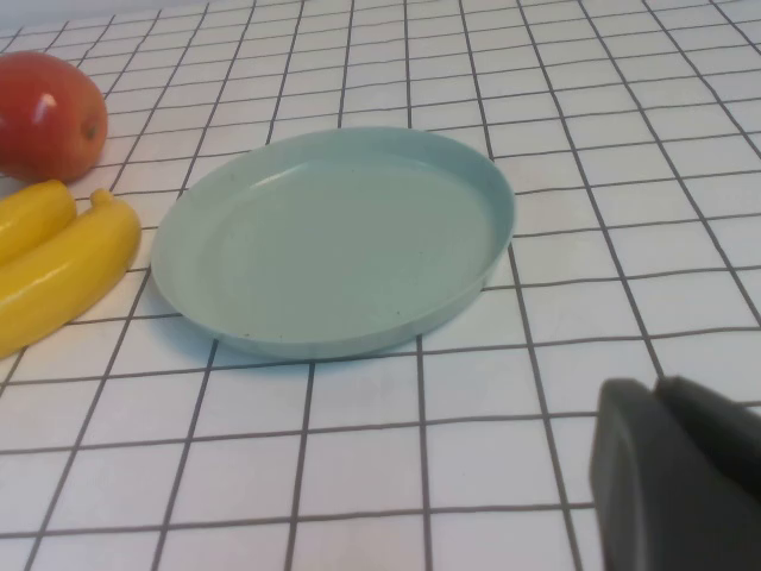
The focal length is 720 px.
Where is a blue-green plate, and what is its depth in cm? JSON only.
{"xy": [334, 238], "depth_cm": 39.2}
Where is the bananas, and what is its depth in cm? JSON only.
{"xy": [60, 274], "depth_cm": 35.9}
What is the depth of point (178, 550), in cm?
26.5
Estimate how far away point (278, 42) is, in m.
0.63
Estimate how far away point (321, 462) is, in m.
0.28
